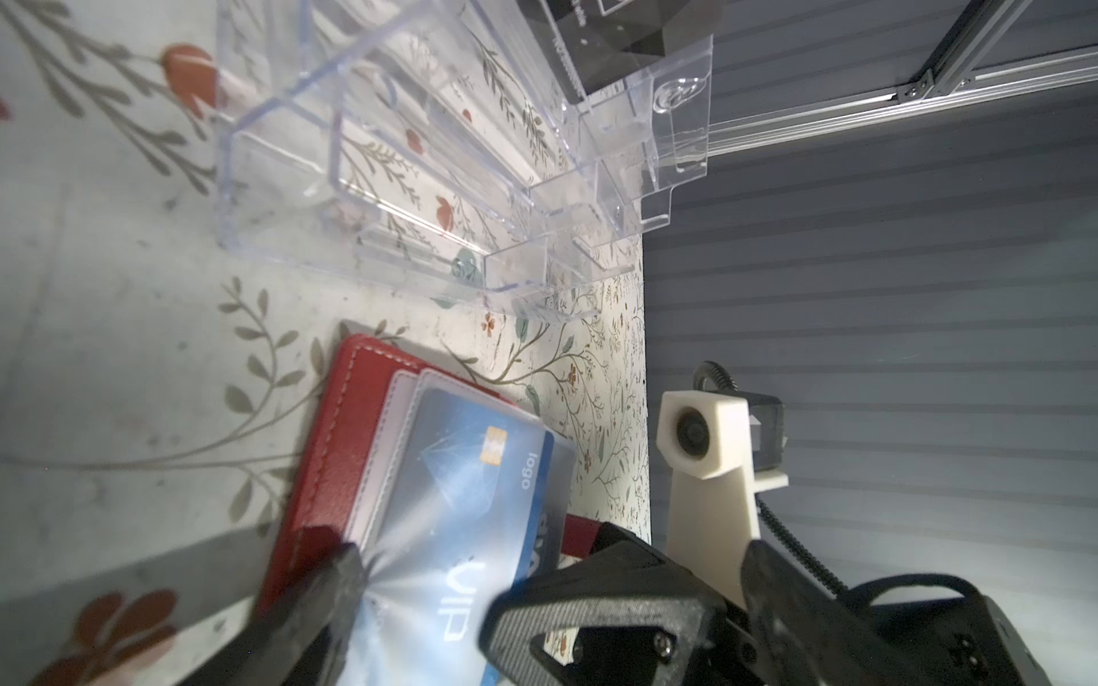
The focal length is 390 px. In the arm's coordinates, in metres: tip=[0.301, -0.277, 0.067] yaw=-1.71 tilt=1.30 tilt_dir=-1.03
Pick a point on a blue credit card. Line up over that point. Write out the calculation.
Blue credit card: at (476, 486)
Where the gripper would land: (433, 545)
Error right in the image ≈ 0.015 m
Error up in the image ≈ 0.012 m
Image right, in the arm's axes = (cos(yaw), sin(yaw)) = (cos(-1.71), sin(-1.71)) = (-0.139, -0.990)
Image up, in the arm's axes = (-sin(yaw), cos(yaw)) = (0.990, -0.139)
Move = error right · image right + error up · image up = 0.015 · (-0.139, -0.990) + 0.012 · (0.990, -0.139) = (0.010, -0.017) m
Goal = tip + move = (0.301, -0.277) + (0.010, -0.017) = (0.311, -0.294) m
Distance to move = √(0.010² + (-0.017)²) = 0.01972 m
Already lined up (within 0.02 m)? 0.01972 < 0.02, so yes
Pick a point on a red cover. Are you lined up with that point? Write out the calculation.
Red cover: at (333, 451)
Where the gripper would land: (433, 545)
Error right in the image ≈ -0.027 m
Error up in the image ≈ 0.026 m
Image right, in the arm's axes = (cos(yaw), sin(yaw)) = (cos(-1.71), sin(-1.71)) = (-0.139, -0.990)
Image up, in the arm's axes = (-sin(yaw), cos(yaw)) = (0.990, -0.139)
Move = error right · image right + error up · image up = -0.027 · (-0.139, -0.990) + 0.026 · (0.990, -0.139) = (0.029, 0.023) m
Goal = tip + move = (0.301, -0.277) + (0.029, 0.023) = (0.330, -0.254) m
Distance to move = √(0.029² + 0.023²) = 0.037 m
Lined up (within 0.02 m)? 0.037 ≥ 0.02, so no
